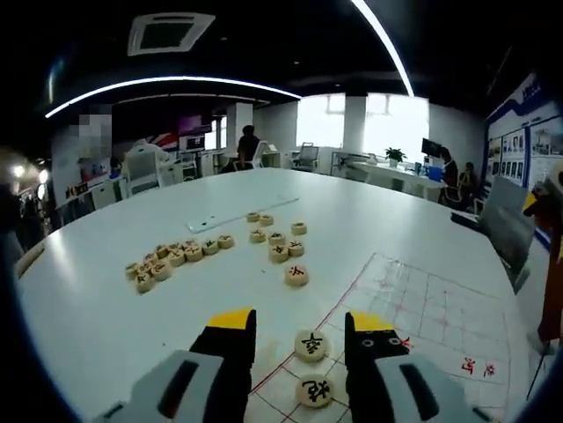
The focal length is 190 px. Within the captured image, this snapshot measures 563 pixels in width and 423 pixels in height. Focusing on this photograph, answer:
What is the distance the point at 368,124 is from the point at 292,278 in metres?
5.086

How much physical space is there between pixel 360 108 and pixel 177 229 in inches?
206.60

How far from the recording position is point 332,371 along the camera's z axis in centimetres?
11.1

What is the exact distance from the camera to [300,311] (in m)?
0.170

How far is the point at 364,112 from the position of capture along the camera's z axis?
3.963 metres

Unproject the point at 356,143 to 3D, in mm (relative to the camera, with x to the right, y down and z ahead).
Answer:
(1656, -2253, 4385)

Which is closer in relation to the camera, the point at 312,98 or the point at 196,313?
the point at 196,313

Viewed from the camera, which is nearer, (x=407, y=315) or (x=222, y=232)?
(x=407, y=315)

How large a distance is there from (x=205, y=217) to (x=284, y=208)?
7.30 inches

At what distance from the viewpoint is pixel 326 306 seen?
17.7 centimetres

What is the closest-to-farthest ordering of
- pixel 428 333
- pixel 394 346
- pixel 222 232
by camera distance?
pixel 394 346 < pixel 428 333 < pixel 222 232

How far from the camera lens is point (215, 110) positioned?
5.111 metres

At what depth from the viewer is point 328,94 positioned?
435.1cm

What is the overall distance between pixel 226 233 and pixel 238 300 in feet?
0.537

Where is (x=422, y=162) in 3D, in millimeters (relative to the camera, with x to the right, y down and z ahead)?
(3058, -1561, 3464)

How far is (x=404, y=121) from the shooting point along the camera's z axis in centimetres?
340.8

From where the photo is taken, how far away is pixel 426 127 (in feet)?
10.180

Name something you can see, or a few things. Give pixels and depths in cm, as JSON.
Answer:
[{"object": "chessboard", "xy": [422, 317], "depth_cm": 14.9}]
